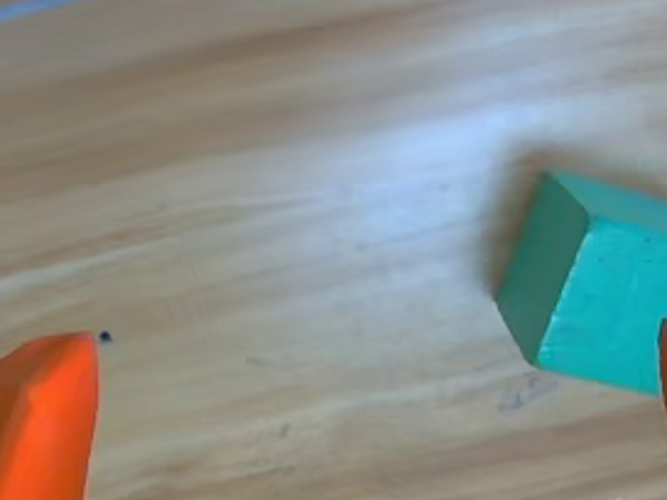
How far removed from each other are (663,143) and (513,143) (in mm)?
40

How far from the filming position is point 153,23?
0.24 m

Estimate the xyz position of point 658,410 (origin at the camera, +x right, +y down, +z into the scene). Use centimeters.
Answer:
(9.7, 4.8, 28.7)

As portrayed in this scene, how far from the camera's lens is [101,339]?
0.878 ft

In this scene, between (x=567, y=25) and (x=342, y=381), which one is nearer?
(x=567, y=25)

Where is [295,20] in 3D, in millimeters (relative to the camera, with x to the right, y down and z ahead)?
(-9, -56, 242)

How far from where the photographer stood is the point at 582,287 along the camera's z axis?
8.94 inches

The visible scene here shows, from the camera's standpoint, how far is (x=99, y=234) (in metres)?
0.26

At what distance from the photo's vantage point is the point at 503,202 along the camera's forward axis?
0.858 ft

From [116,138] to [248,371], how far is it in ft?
0.25

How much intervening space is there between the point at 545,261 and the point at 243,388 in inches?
3.66

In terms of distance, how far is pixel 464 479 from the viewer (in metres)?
0.29

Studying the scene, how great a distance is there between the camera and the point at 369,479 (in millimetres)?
289

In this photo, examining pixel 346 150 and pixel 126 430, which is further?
pixel 126 430

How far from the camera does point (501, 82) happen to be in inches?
9.85

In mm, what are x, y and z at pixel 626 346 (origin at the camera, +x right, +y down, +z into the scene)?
(71, 24, 233)

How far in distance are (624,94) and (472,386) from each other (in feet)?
0.30

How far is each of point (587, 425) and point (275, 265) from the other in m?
0.11

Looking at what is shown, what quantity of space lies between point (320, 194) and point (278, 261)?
22 mm

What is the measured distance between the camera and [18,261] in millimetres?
258
